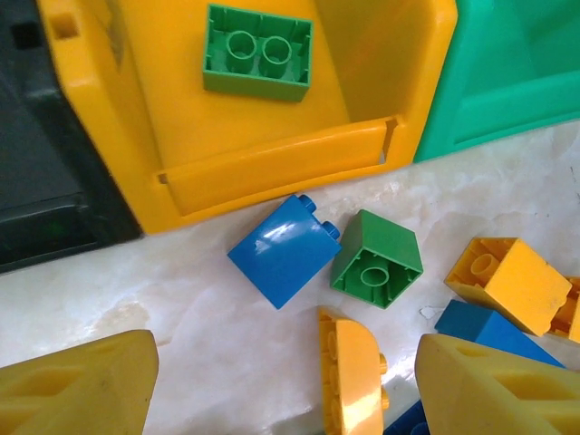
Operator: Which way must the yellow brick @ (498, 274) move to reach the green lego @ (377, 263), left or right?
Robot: left
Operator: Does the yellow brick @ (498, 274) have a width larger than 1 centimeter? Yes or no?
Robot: yes
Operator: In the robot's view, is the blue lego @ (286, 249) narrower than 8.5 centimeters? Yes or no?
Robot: yes
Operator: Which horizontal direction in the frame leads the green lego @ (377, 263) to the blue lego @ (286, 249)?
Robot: left
